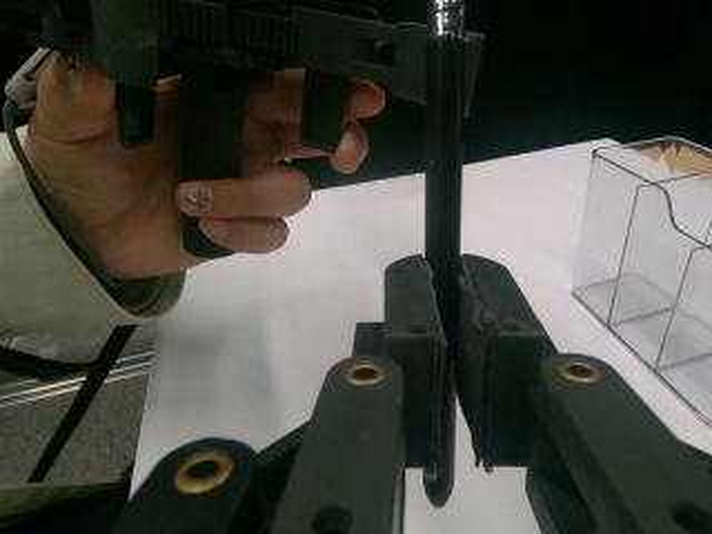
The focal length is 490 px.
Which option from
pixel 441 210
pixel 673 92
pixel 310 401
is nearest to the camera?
pixel 441 210

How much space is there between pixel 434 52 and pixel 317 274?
0.298m

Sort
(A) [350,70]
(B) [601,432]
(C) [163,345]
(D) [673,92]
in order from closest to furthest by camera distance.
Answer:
(B) [601,432] → (A) [350,70] → (C) [163,345] → (D) [673,92]

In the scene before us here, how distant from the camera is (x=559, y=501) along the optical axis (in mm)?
65

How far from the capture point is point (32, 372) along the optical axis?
119.0 cm

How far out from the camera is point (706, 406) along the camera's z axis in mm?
222

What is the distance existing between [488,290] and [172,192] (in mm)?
186

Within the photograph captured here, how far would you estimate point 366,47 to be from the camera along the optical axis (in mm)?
163

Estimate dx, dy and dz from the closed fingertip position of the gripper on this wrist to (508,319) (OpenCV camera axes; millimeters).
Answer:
(4, 1, -40)

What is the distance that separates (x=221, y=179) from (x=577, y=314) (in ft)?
0.762

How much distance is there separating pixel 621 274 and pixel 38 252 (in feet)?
0.963

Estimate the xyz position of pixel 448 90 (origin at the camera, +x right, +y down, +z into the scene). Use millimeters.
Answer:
(16, -30, 81)

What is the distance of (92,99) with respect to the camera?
161mm

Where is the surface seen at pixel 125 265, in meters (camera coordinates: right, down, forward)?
(-0.108, -0.001, 0.240)

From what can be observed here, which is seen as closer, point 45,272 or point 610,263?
point 45,272

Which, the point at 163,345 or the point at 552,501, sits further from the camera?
the point at 163,345

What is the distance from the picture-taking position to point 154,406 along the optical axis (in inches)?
11.12

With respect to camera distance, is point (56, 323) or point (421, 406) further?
point (56, 323)

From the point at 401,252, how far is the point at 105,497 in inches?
10.69

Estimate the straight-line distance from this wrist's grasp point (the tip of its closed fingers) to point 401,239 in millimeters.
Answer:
299

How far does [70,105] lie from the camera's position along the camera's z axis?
16.6 centimetres

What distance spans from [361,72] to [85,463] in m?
1.102

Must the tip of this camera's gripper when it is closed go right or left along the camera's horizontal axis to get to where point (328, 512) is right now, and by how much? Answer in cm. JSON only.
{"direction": "left", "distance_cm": 2.2}

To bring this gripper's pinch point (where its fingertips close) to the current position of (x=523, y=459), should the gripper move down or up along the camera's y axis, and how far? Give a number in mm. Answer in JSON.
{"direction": "down", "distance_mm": 25}

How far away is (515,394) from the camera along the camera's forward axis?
0.234 ft

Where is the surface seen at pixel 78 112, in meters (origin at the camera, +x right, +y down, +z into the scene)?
(-0.091, -0.051, 0.168)

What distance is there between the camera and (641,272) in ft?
0.808
